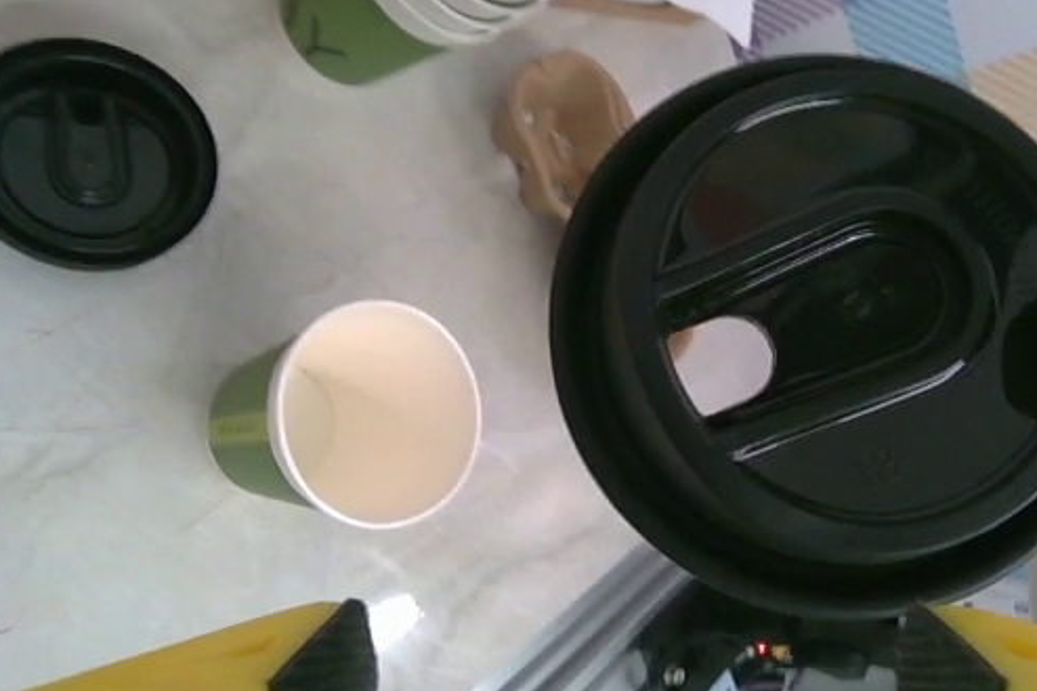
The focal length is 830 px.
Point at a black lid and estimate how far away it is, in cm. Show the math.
Pixel: (93, 154)
Edges: (93, 43), (93, 267)
Apparent size = 267 - 43 = 224 px
Physical size ≈ 8.9 cm
Distance from the camera = focal length * physical size / apparent size = 830 * 8.9 / 224 = 33.0 cm
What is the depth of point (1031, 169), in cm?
11.8
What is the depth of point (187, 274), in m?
0.374
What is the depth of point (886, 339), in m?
0.119
